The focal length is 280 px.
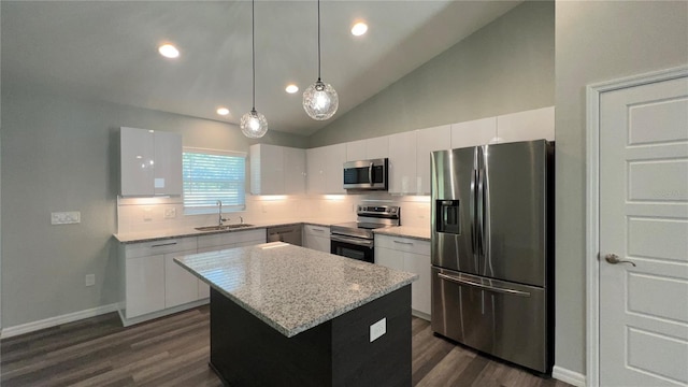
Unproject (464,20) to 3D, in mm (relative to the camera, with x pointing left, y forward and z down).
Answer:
(-1313, 3031, -1873)

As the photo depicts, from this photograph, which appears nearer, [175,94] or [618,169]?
[618,169]

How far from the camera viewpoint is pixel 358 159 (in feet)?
13.4

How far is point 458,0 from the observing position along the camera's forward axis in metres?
2.71

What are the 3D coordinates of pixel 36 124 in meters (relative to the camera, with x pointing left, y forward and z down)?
(3.14, 2.85, -0.71)

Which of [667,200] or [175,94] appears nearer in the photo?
[667,200]

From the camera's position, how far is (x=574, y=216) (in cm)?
206

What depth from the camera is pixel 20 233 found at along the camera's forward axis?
110 inches

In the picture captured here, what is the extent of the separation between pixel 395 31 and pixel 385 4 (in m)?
0.41

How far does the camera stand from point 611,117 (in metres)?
1.90

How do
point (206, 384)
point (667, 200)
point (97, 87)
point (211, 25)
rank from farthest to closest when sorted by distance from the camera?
point (97, 87) → point (211, 25) → point (206, 384) → point (667, 200)

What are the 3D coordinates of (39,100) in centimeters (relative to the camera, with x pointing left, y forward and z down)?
(312, 286, -95)

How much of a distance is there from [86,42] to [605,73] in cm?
406

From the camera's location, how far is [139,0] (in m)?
2.11

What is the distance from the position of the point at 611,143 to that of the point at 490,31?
76.5 inches

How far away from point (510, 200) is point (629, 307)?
3.23ft

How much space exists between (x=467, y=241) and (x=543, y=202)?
0.66 m

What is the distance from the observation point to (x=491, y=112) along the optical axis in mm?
3166

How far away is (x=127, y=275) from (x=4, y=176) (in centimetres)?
147

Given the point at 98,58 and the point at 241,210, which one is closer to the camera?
the point at 98,58

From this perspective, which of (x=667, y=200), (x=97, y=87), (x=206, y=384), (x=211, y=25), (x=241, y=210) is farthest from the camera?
(x=241, y=210)

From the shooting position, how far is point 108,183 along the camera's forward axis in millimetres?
3264

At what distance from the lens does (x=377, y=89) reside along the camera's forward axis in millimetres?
4180
